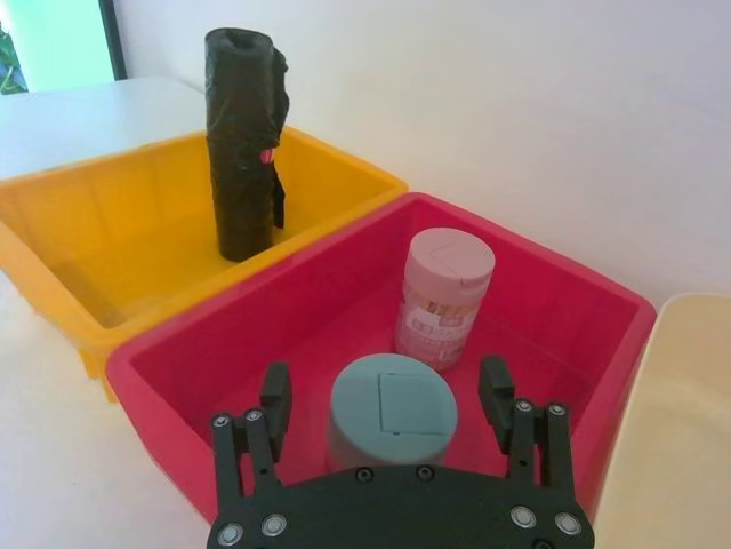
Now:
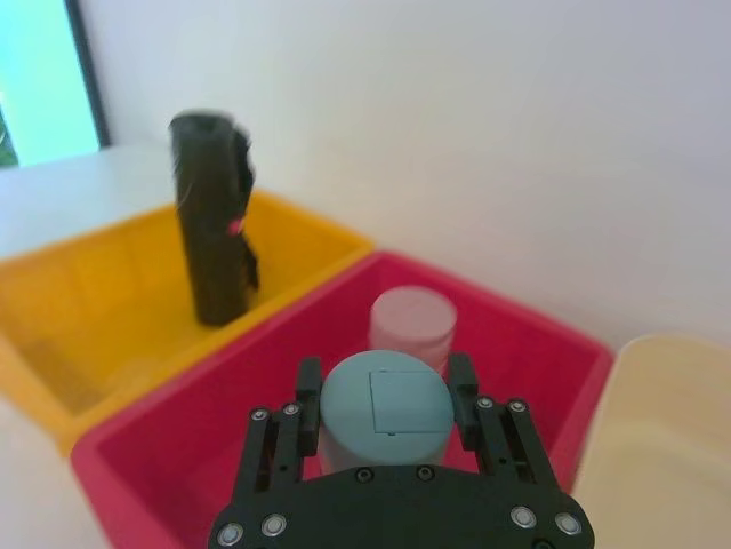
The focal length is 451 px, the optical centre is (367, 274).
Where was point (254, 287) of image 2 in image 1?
[277, 224]
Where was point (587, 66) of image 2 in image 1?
out of view
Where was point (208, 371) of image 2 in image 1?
[241, 295]
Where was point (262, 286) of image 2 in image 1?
[286, 223]
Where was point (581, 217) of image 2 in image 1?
[627, 170]
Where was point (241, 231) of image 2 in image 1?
[272, 162]
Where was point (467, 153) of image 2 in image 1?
[510, 97]
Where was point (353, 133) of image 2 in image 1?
[388, 71]
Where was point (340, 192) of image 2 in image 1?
[369, 135]
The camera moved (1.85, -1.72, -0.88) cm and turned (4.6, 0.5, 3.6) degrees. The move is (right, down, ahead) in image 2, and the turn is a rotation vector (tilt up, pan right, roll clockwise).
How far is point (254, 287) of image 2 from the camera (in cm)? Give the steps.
Match in image 1: (277, 224)
Lens distortion: small
Without the rotation = (277, 224) rotated by (-4.6, -0.5, -3.6) degrees = (272, 266)
Shift in y = 266 − 287 = -21 px
Pixels from centre = 266 − 274 = -8 px
Depth = (focal length × move down − pixels from centre × move ahead) / shift = (451 × (-1.72) − (-8) × (-0.88)) / (-21) = (-775.72 − 7.04) / (-21) = -782.76 / (-21) = 37.3 cm
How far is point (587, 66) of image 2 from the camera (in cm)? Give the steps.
Match in image 1: out of view, so can't triangulate
Estimated depth ≈ 28.9 cm
